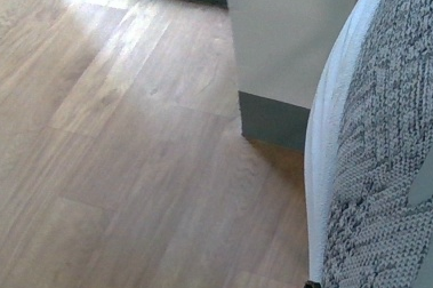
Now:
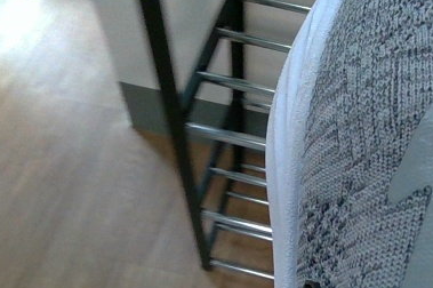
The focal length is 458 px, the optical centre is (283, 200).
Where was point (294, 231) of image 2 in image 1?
moved
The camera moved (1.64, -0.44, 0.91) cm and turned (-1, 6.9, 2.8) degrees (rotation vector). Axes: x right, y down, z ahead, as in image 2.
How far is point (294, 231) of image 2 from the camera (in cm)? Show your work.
In image 1: it moved, so can't triangulate
Depth: about 10.8 cm
